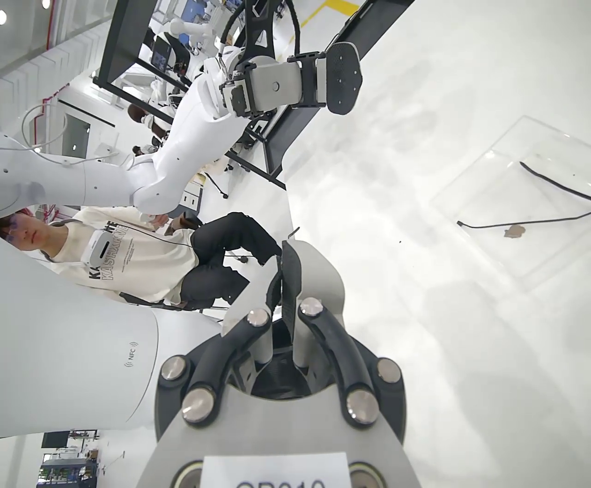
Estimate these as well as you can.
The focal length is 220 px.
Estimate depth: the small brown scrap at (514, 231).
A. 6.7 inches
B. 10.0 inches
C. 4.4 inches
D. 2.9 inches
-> A. 6.7 inches
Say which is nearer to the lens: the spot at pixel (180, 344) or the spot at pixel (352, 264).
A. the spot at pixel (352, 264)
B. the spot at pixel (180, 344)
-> A. the spot at pixel (352, 264)
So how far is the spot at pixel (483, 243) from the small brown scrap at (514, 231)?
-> 0.9 inches
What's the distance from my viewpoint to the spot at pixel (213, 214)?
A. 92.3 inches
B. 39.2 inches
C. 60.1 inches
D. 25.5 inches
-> A. 92.3 inches
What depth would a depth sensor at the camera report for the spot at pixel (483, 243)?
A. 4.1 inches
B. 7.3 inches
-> B. 7.3 inches
